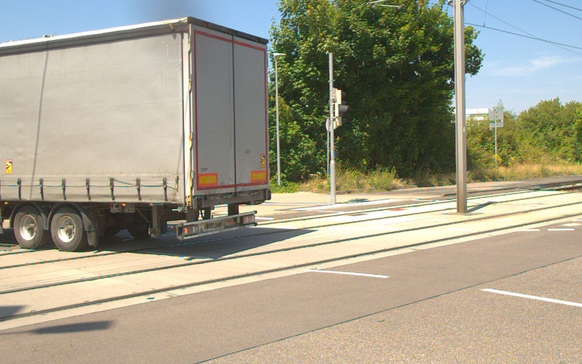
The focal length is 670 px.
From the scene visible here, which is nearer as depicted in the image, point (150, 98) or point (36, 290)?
point (36, 290)

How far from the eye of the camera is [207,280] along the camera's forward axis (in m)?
9.20

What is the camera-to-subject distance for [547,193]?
77.3 feet

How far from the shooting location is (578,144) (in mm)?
48560

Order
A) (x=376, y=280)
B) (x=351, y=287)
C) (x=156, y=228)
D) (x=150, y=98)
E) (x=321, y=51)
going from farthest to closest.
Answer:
(x=321, y=51)
(x=156, y=228)
(x=150, y=98)
(x=376, y=280)
(x=351, y=287)

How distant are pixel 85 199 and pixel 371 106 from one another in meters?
21.1

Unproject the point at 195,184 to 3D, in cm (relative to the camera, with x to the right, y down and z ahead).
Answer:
(-151, 3, 1055)

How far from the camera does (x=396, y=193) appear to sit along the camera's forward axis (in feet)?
84.4

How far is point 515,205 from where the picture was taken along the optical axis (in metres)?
19.2

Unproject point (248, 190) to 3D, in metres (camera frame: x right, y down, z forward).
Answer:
(-0.74, 0.14, 11.50)

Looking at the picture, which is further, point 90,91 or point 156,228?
point 156,228

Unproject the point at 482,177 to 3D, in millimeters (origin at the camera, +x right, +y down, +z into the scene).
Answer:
(10173, -226, 35366)

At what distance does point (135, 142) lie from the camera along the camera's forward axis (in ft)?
36.3

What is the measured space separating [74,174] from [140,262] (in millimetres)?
2291

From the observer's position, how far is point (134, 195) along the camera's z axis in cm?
1118

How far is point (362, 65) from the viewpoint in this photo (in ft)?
96.8

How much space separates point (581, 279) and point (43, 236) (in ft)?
30.7

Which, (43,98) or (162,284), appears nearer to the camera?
(162,284)

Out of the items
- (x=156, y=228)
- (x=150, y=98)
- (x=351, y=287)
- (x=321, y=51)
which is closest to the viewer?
(x=351, y=287)

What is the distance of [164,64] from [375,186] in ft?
63.6

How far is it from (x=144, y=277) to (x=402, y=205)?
11920 millimetres

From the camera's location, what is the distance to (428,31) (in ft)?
102

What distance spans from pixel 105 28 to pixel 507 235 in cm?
821
